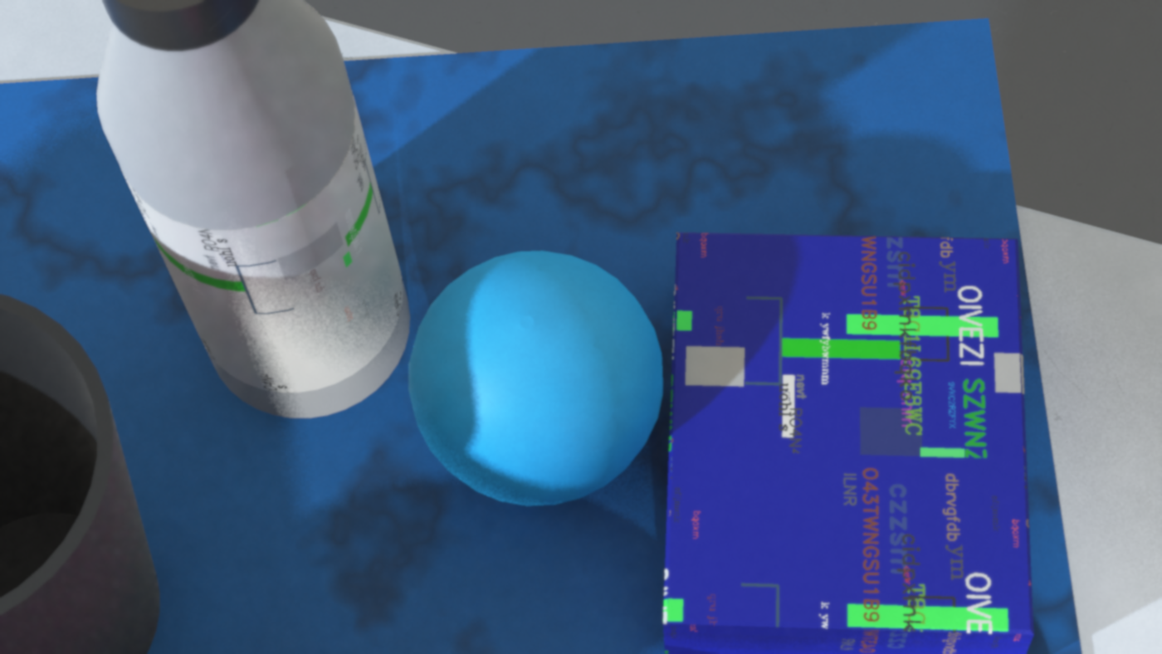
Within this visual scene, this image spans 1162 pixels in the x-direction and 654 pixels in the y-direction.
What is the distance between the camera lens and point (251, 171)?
43.6 cm

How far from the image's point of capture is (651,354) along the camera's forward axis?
0.495m

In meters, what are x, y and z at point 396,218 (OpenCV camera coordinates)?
(-0.045, -0.027, 0.558)

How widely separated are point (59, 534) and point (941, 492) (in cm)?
20.1

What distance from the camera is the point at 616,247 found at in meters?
0.552

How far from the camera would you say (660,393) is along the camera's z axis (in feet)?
1.643

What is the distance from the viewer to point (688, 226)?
0.553 meters

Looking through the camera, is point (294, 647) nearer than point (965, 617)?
No

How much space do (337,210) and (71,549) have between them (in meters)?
0.089

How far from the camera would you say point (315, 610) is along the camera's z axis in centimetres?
51.5

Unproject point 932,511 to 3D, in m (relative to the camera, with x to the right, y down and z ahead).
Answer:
(0.076, 0.040, 0.489)

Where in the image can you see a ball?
[535, 378]

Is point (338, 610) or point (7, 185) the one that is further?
point (7, 185)

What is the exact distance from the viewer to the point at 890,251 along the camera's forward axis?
1.696 ft

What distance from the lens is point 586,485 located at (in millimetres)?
495

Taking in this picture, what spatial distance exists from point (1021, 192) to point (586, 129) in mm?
977

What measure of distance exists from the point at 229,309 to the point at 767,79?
0.160 m

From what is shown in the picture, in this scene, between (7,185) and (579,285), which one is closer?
(579,285)
